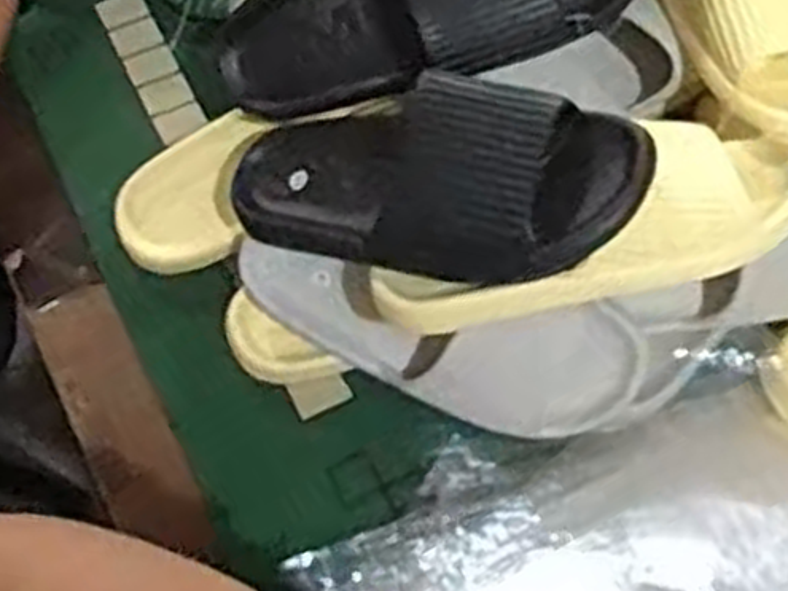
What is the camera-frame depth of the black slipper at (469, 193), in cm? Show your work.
Edge pixels: (255, 142), (634, 212)
Physical size across the view ≈ 23.7 cm
Size in the image = √((634 - 255)² + (212 - 142)²) = 385 px
Focal length ≈ 1180 px
Depth = focal length × physical size / size in the image = 1180 × 23.7 / 385 = 72.6 cm
